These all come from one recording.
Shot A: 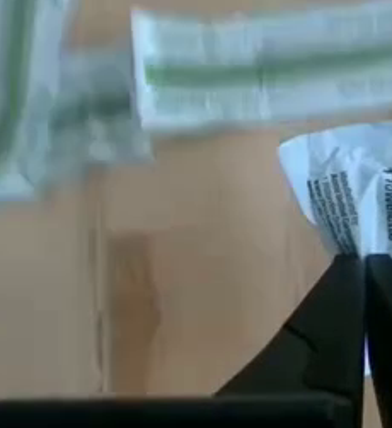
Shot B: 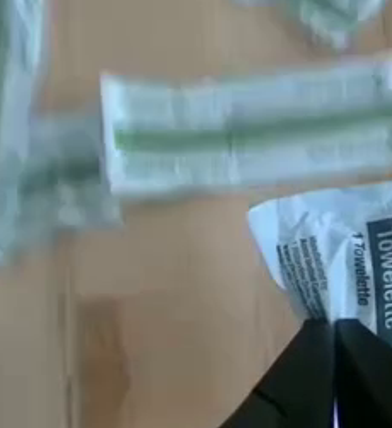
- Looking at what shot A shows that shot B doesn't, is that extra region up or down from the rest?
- down
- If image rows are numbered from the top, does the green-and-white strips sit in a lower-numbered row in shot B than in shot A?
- no
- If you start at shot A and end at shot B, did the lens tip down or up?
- up
